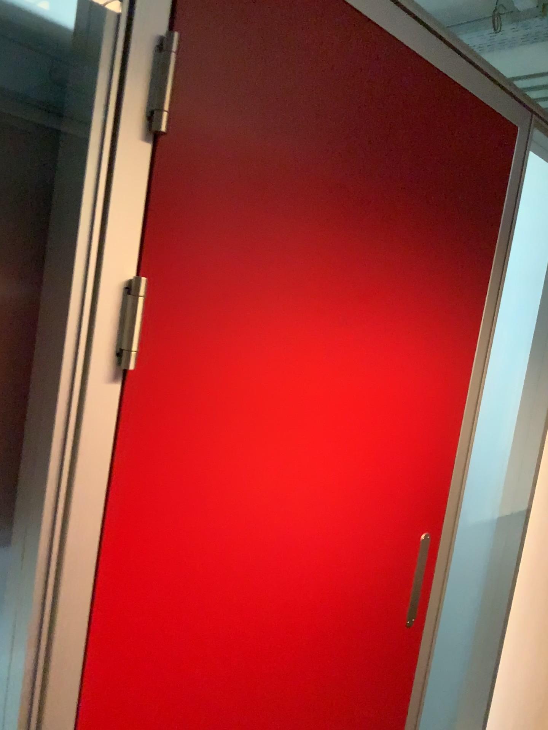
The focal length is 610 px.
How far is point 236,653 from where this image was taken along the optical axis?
1058 mm

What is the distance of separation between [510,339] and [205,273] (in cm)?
126

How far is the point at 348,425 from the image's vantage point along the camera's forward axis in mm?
1166

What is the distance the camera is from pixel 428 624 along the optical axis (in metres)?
1.53

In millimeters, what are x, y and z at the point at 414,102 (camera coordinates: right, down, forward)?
(261, -472, 1129)

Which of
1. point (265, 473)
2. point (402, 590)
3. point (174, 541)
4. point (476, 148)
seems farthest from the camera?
point (402, 590)

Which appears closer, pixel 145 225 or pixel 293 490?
pixel 145 225

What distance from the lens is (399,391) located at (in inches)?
49.8

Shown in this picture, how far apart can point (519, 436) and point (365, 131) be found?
122 centimetres

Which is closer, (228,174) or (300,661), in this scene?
(228,174)

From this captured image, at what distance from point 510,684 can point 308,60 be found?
6.84ft

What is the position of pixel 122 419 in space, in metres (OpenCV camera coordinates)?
(-0.20, 0.08, 0.82)

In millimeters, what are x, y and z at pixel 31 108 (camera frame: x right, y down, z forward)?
(-302, -312, 762)

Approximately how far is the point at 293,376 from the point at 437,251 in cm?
46

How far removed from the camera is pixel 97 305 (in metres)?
0.76

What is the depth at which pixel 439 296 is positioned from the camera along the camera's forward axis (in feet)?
4.30

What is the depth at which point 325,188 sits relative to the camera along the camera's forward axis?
1.01 meters

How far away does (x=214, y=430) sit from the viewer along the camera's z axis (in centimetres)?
94

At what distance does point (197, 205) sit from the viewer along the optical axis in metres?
0.84

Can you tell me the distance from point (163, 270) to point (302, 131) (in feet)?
1.09

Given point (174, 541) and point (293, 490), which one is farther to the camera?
point (293, 490)

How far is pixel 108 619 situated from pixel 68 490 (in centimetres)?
21

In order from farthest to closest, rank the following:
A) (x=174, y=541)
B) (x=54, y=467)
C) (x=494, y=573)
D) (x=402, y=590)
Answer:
(x=494, y=573), (x=402, y=590), (x=174, y=541), (x=54, y=467)
